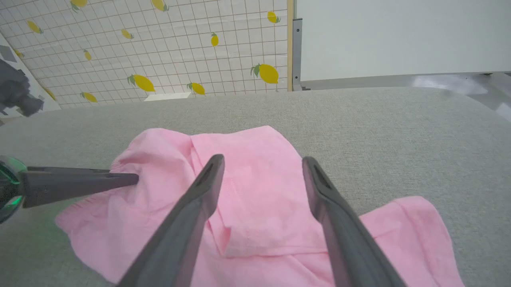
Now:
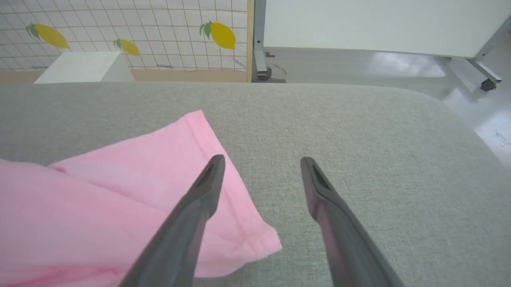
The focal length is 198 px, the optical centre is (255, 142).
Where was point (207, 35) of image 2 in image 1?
[256, 74]
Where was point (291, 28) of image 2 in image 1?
[324, 63]
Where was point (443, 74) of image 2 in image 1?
[485, 91]
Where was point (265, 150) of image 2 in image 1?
[312, 118]
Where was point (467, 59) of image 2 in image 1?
[506, 74]
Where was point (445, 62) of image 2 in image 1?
[485, 80]
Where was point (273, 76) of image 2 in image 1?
hidden
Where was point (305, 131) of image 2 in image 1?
[340, 108]
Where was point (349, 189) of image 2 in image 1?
[375, 134]
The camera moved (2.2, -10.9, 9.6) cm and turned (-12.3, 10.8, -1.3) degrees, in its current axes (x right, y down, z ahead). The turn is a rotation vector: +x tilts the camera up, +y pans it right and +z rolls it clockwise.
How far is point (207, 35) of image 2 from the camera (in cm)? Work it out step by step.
In image 1: (256, 74)
Lens distortion: small
Corrected for the turn = (256, 74) rotated by (12.3, -10.8, 1.3) degrees = (218, 20)
Parallax in y = 20 - 35 = -15 px
Pixels from centre = 20 - 142 = -122 px
Depth = (focal length · move down - pixels from centre · move ahead) / parallax = (198 · (-10.9) - (-122) · 9.6) / (-15) = (-2158.2 - (-1171.2)) / (-15) = -987 / (-15) = 65.8 cm
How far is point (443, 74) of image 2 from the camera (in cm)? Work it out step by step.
In image 1: (485, 91)
Lens distortion: too large to triangulate
Depth by eye ≈ 98.2 cm
